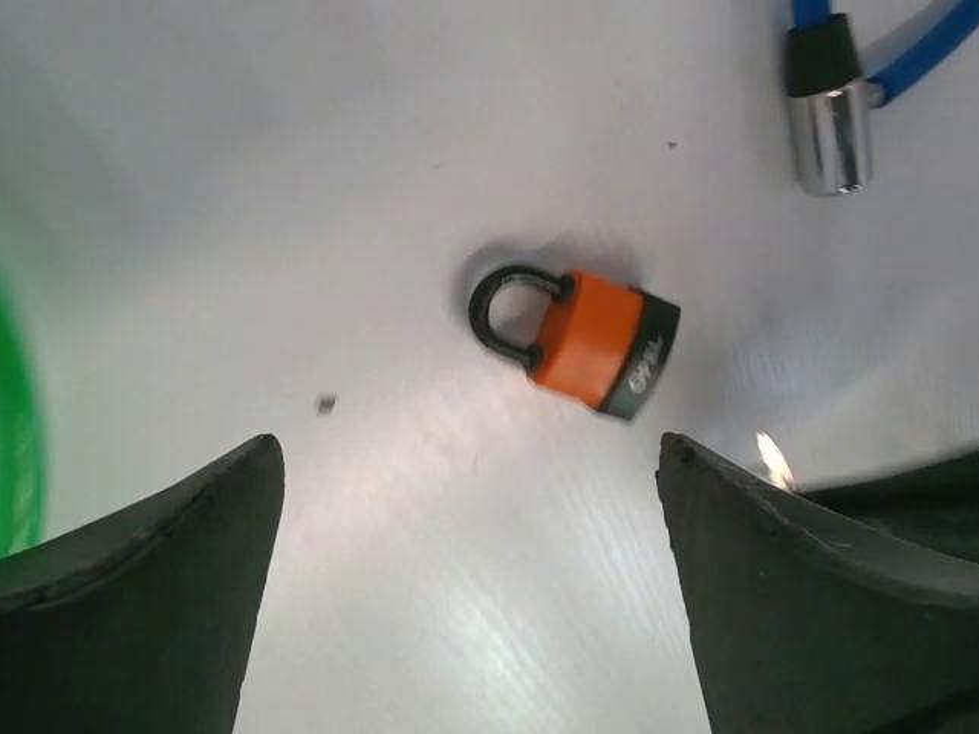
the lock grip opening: 4.0 centimetres
